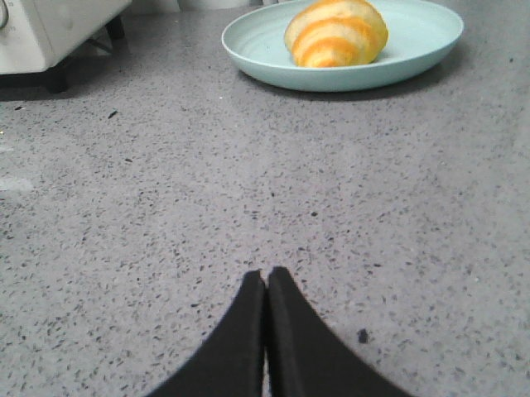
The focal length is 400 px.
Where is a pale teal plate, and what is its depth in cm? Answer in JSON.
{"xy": [414, 46], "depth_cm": 36.2}
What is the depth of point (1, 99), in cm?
35.5
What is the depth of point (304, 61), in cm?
31.1
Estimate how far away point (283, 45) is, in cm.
40.1
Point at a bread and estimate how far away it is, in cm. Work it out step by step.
Position in the image: (335, 34)
Endpoints: (285, 34), (387, 34)
Span in the image = 387 - 285 = 102 px
Actual span ≈ 8.4 cm
Distance from the camera = focal length × actual span / span in the image = 400 × 8.4 / 102 = 32.9 cm
